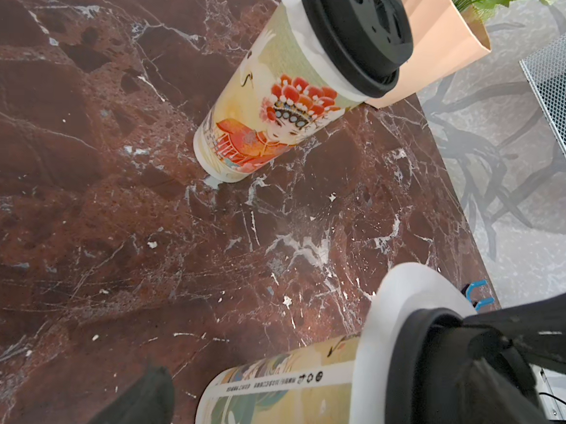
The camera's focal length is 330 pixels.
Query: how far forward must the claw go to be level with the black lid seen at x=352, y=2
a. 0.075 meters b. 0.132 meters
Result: b
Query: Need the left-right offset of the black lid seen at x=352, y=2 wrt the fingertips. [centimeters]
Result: 1.9 centimeters right.
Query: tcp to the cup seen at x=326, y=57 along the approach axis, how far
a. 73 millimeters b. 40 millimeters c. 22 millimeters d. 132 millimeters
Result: d
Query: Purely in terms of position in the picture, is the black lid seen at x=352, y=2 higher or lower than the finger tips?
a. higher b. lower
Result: a
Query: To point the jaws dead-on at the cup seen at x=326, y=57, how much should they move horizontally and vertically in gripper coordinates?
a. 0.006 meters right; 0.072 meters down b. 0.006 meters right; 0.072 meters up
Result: b
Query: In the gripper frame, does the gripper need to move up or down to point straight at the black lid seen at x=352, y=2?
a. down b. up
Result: b
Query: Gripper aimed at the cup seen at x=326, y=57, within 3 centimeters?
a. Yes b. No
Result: b
